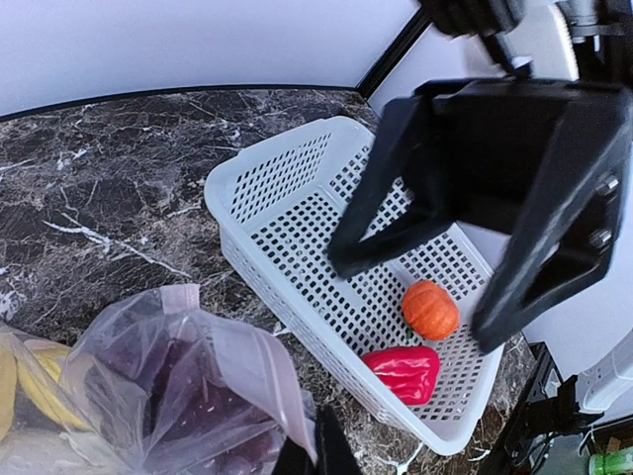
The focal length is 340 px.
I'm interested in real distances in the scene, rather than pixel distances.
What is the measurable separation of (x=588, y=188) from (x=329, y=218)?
15.65 inches

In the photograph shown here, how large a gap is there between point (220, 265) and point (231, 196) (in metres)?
0.084

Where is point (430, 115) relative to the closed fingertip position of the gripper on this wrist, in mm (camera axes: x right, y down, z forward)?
(50, -107, 40)

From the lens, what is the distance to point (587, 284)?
0.089 m

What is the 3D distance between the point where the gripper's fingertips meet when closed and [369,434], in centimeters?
29.8

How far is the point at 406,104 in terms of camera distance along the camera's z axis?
0.130 metres

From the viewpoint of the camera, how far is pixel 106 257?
11.66 inches

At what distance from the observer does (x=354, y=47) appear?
62.2 cm

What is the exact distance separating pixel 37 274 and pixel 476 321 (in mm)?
347

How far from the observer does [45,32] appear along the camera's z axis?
0.265m

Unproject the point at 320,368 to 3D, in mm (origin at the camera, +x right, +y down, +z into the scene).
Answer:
(14, 140, 350)

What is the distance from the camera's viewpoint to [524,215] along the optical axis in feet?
0.241

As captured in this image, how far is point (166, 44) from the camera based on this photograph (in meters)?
0.397

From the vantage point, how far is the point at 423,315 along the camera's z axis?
0.388m

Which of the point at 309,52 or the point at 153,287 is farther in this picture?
the point at 309,52

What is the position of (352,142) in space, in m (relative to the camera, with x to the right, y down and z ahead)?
(0.059, -0.127, 0.435)

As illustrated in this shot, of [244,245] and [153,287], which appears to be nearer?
[244,245]

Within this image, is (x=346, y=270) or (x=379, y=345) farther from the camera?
(x=379, y=345)

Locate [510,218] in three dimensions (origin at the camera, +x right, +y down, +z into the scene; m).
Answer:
(0.089, -0.009, 0.130)

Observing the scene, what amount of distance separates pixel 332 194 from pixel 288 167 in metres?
0.114

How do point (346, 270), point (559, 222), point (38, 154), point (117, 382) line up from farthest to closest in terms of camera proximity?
point (38, 154), point (117, 382), point (346, 270), point (559, 222)

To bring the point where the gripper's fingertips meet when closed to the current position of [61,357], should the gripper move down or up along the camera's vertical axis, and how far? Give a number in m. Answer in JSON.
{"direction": "down", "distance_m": 0.037}

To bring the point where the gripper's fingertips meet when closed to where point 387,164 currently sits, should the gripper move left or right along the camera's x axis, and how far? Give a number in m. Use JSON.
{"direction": "right", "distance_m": 0.027}

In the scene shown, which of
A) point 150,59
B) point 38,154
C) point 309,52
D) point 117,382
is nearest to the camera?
point 117,382

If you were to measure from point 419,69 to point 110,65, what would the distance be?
620 millimetres

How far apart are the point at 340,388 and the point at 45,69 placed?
53.2cm

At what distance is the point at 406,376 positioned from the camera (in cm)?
31.3
